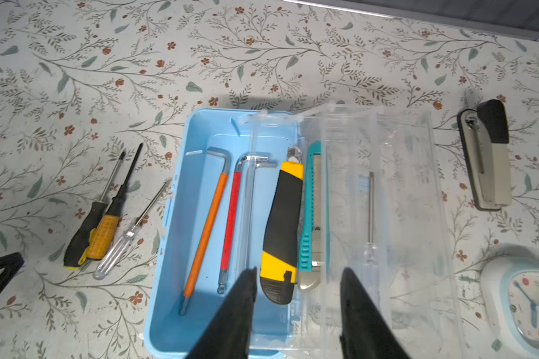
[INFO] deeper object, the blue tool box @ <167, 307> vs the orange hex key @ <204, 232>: the orange hex key
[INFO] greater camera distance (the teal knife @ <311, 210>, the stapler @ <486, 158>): the stapler
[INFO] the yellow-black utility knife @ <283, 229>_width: 3.5 cm
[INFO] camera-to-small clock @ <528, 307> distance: 30.5 cm
